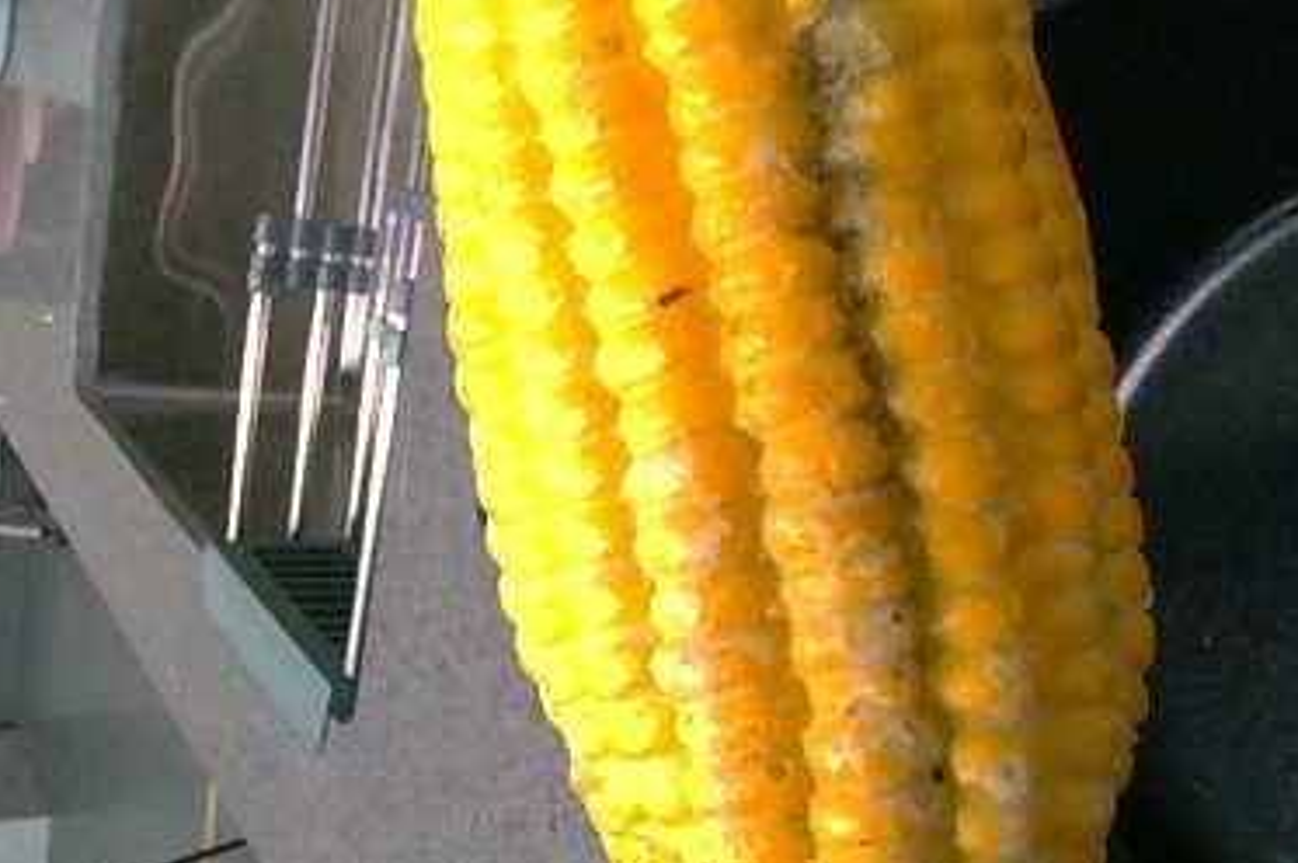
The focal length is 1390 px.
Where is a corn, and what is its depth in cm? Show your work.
Pixel: (784, 363)
Endpoints: (503, 584), (1127, 480)
Apparent span = sqrt((1127 - 503)^2 + (584 - 480)^2) = 633 px
Actual span ≈ 4.1 cm
Distance = focal length * actual span / apparent span = 1390 * 4.1 / 633 = 9.0 cm
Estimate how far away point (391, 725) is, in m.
0.53
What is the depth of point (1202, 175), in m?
0.21
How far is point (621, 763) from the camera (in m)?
0.09
